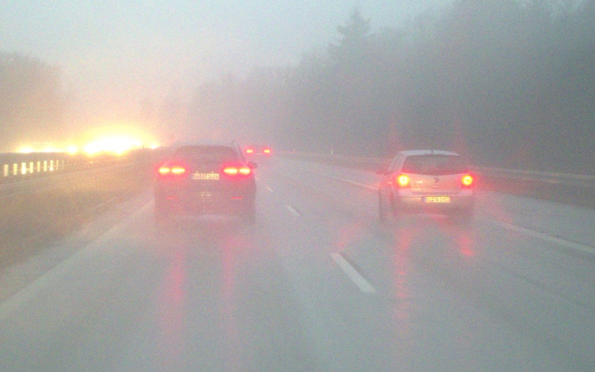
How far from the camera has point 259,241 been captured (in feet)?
90.9

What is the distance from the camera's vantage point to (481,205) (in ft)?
97.6

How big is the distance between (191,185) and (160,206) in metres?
0.66

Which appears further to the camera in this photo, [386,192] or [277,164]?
[386,192]

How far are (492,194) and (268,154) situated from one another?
4.80 meters

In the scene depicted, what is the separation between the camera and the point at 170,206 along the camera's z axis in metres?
27.4

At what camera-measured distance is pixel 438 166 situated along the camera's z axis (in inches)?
1171

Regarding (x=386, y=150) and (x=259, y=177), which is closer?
(x=259, y=177)

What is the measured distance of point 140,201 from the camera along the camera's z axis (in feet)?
90.0

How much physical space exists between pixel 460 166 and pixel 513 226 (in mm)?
1481

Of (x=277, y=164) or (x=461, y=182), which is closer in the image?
(x=277, y=164)

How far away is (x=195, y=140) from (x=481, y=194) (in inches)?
228

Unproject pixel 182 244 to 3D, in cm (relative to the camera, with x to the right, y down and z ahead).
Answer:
(-199, 101, 2742)

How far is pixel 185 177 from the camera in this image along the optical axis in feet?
90.0

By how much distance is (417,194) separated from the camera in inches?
1168

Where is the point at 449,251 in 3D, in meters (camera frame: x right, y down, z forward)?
(2.82, 1.22, 29.64)

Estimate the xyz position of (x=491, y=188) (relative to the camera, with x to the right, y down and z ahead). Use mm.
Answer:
(3627, 50, 29722)

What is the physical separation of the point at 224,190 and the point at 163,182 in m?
1.08

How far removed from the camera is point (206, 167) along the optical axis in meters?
27.4

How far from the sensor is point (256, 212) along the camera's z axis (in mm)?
27457

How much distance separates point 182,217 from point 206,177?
792 millimetres
